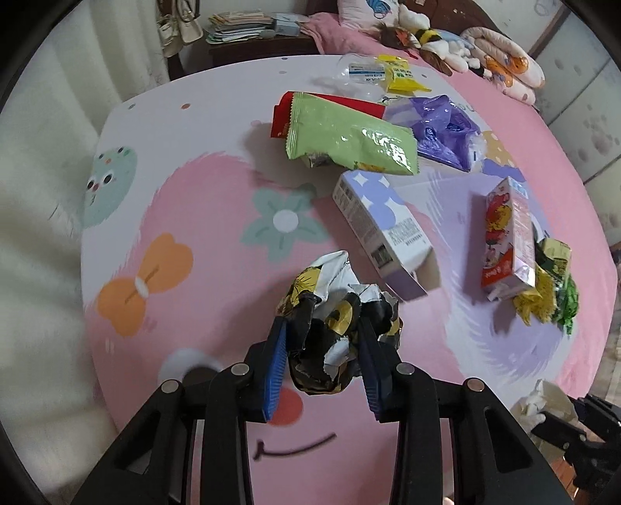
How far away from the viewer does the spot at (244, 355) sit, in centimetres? 16.4cm
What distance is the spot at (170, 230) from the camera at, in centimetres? 18.0cm
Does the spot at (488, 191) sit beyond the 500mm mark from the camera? no
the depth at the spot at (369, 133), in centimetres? 17.9cm
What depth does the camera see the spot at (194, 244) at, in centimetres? 18.1cm
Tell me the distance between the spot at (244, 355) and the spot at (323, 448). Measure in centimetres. 9.7cm
